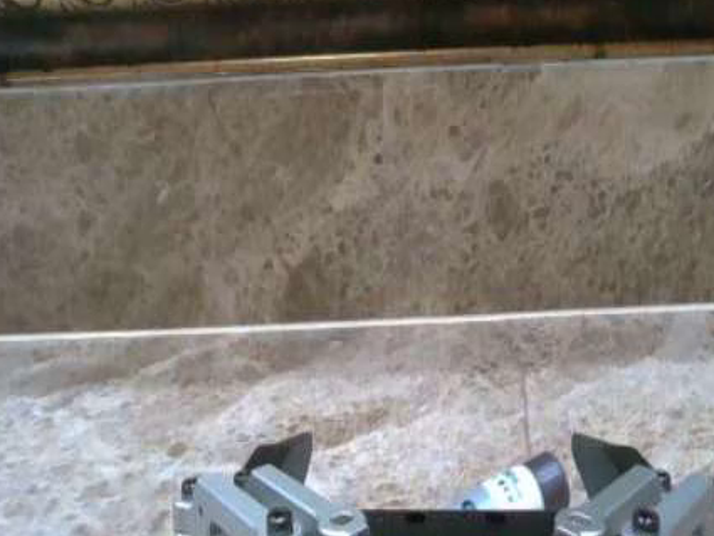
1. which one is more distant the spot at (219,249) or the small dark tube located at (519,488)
I think the spot at (219,249).
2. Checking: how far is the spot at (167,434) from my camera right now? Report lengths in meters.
Depth: 0.301 meters.
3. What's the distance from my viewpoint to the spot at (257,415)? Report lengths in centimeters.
The spot at (257,415) sits about 30.5 centimeters away.
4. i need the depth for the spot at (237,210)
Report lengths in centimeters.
Around 35.1 centimeters.
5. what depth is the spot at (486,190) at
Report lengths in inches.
The camera is 13.1 inches from the spot at (486,190).
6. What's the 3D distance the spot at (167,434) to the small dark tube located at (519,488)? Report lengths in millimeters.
Straight line: 186 millimeters.
